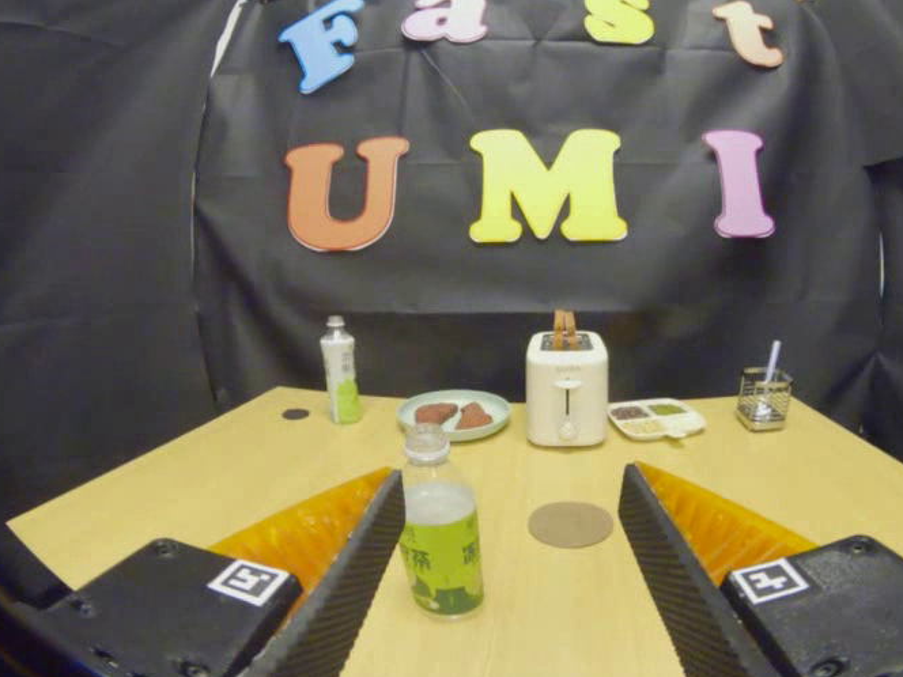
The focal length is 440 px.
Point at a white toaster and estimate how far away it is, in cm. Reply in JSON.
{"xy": [567, 351], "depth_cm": 65.0}
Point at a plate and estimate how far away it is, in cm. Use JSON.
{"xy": [495, 405], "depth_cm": 80.0}
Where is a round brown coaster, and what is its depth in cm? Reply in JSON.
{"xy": [567, 525], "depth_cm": 40.6}
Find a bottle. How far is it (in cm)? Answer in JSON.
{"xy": [441, 532], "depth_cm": 24.6}
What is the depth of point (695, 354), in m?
0.932
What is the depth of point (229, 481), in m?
0.425
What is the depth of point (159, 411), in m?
0.735
